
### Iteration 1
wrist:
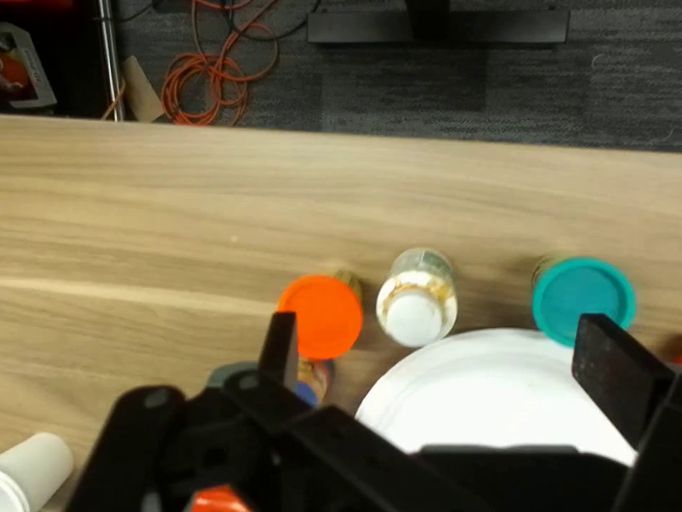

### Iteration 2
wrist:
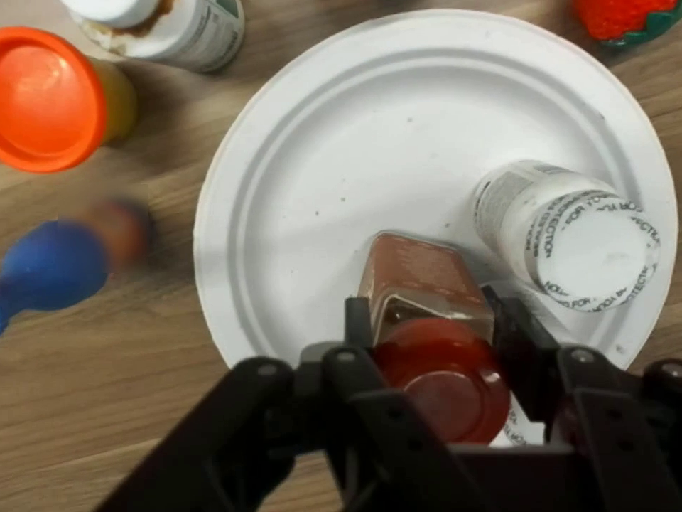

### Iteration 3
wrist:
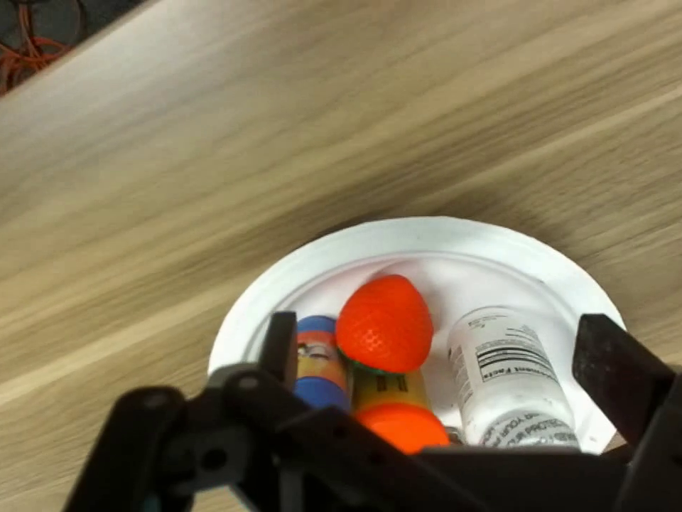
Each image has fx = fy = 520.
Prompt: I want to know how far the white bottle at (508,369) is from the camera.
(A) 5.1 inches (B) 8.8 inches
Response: (B)

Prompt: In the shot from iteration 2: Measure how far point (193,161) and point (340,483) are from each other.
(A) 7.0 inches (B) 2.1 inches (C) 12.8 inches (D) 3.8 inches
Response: (A)

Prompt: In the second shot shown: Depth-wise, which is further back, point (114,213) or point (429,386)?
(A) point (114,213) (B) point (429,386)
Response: (A)

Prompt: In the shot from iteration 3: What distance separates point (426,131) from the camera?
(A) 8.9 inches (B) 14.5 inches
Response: (A)

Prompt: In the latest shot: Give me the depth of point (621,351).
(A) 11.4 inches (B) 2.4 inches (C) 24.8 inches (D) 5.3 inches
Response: (D)

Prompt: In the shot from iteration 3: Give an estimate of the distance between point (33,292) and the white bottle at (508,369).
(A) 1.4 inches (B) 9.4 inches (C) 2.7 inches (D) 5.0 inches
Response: (B)

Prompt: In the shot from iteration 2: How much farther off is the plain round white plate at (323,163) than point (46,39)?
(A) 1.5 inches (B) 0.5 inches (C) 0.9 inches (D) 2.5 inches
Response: (D)

